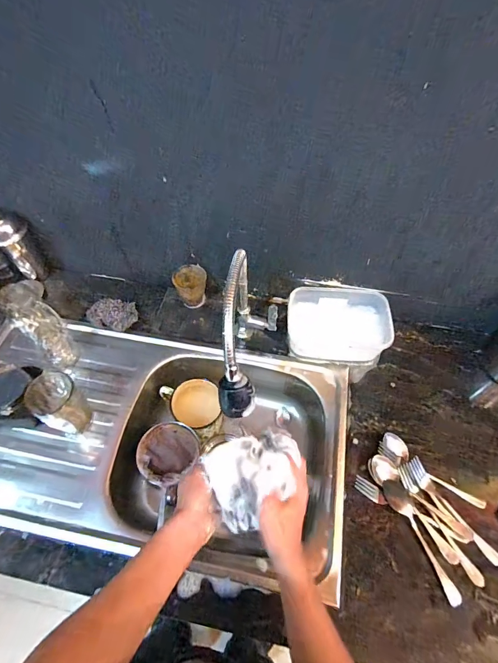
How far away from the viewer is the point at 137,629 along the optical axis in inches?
14.94

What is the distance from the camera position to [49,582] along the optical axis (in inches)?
20.75

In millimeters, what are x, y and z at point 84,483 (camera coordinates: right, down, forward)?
(-296, 273, 636)

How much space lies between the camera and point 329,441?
2.144 feet

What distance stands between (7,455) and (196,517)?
431 millimetres

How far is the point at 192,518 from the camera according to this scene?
0.466 m

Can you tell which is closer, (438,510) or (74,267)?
(438,510)

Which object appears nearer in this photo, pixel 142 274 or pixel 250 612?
pixel 250 612

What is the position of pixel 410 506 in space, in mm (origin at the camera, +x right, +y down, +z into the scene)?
(263, 285, 587)

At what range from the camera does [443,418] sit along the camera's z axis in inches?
26.82

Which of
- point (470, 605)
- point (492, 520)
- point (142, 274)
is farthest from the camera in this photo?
point (142, 274)

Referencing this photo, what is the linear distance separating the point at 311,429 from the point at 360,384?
5.29 inches

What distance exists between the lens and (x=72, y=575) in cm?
53.5

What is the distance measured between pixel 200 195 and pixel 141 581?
0.617 meters

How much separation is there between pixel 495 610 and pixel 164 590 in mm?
478

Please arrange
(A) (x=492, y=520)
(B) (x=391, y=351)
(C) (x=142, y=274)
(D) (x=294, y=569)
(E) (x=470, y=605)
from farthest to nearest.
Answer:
(C) (x=142, y=274)
(B) (x=391, y=351)
(A) (x=492, y=520)
(E) (x=470, y=605)
(D) (x=294, y=569)

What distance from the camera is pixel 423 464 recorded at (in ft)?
2.071

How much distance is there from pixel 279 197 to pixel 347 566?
63.9cm

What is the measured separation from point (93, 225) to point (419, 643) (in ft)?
3.025

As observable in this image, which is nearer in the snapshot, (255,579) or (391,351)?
(255,579)

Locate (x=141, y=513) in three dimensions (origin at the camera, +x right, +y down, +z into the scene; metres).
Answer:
(-0.202, 0.341, 0.668)

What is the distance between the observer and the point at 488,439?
66.0 centimetres

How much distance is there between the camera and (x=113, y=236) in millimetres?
792
